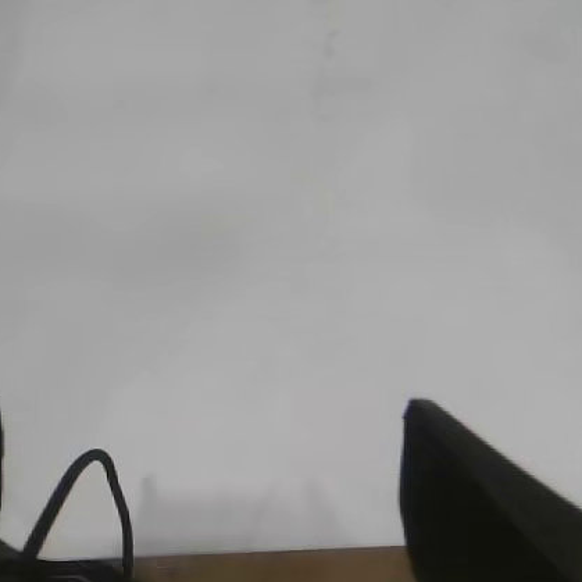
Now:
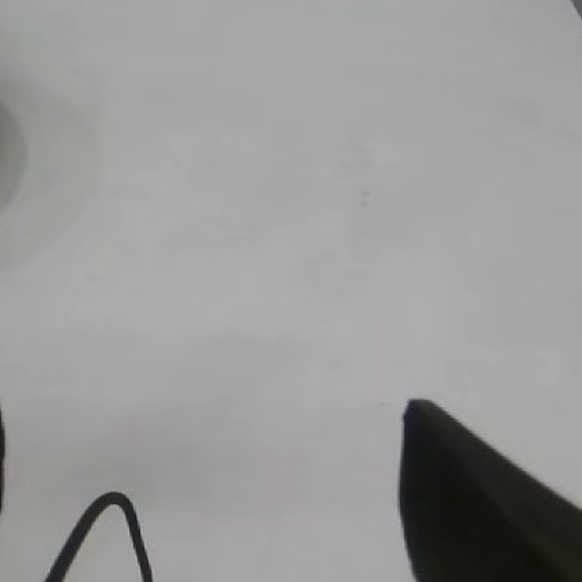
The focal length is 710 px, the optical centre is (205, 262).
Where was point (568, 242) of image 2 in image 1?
[553, 155]
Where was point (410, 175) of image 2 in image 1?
[391, 85]
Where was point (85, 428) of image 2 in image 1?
[61, 376]
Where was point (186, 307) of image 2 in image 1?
[159, 243]
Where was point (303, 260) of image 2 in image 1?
[279, 186]
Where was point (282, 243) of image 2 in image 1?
[257, 168]
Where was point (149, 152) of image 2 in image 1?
[112, 66]
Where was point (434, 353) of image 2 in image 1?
[412, 282]
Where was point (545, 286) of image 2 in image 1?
[526, 205]
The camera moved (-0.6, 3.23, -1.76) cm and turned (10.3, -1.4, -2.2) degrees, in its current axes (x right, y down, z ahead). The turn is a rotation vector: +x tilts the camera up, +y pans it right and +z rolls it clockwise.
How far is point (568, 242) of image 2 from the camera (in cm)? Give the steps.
In image 1: (553, 155)
Lens distortion: small
Without the rotation = (553, 155) rotated by (-10.3, 1.4, 2.2) degrees = (573, 297)
Shift in y = 297 - 242 = 55 px
Pixels from centre = 297 - 262 = 35 px
Depth = (focal length * move down - pixels from centre * move ahead) / shift = (710 * 3.23 - 35 * (-1.76)) / 55 = (2293.3 - (-61.6)) / 55 = 2354.9 / 55 = 42.8 cm
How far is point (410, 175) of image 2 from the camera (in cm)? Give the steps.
In image 1: (391, 85)
Lens distortion: small
Without the rotation = (391, 85) rotated by (-10.3, 1.4, 2.2) degrees = (409, 223)
Shift in y = 223 - 175 = 48 px
Pixels from centre = 223 - 262 = -39 px
Depth = (focal length * move down - pixels from centre * move ahead) / shift = (710 * 3.23 - (-39) * (-1.76)) / 48 = (2293.3 - 68.64) / 48 = 2224.66 / 48 = 46.3 cm
